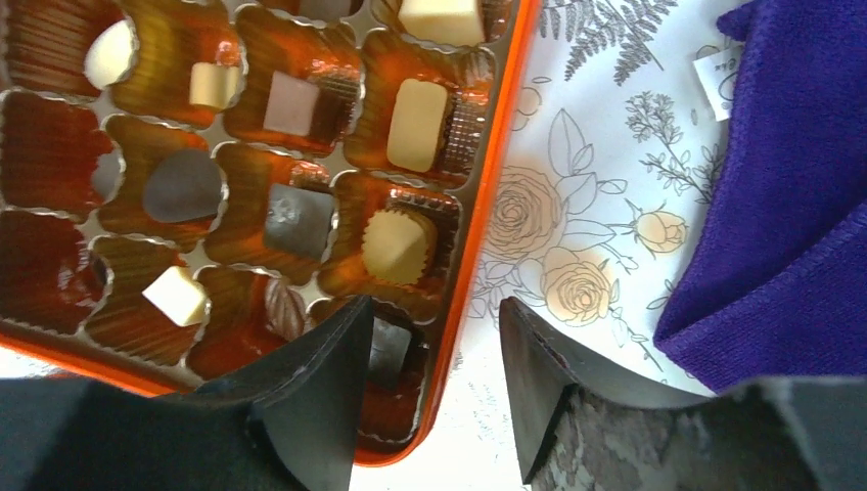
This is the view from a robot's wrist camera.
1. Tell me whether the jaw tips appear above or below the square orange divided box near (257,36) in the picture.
Below.
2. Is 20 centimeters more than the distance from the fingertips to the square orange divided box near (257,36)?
Yep.
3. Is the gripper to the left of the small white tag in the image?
Yep.
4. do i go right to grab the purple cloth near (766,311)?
Yep.
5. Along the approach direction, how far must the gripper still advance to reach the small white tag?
Around 6.8 centimeters.
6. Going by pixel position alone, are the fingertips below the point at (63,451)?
Nope.
